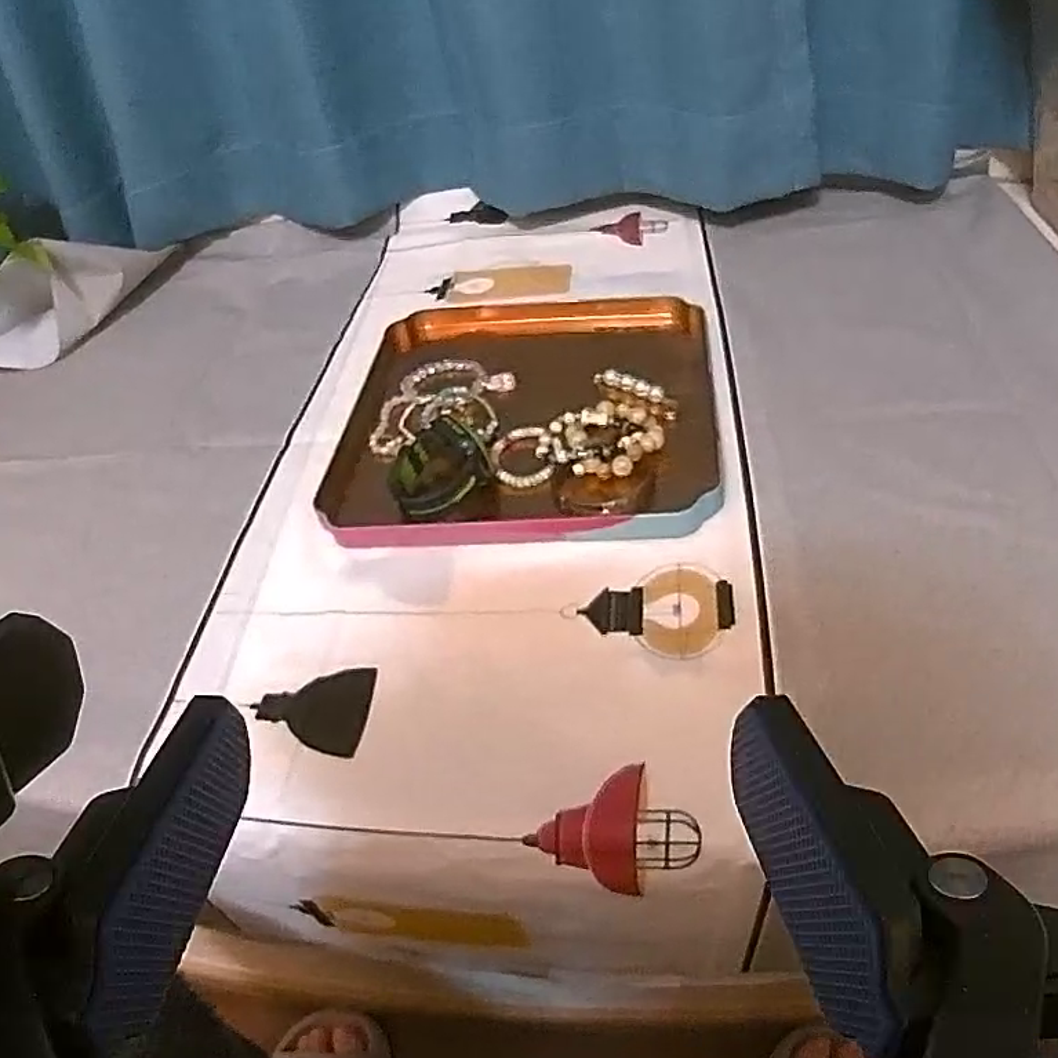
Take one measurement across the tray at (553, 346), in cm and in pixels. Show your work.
Real size ≈ 25.7 cm
Edge pixels: (343, 431), (715, 413)
Apparent size = √((715 - 343)² + (431 - 413)²) = 372 px
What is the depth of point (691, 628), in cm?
42.2
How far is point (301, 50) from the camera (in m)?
0.735
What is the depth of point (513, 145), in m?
0.754
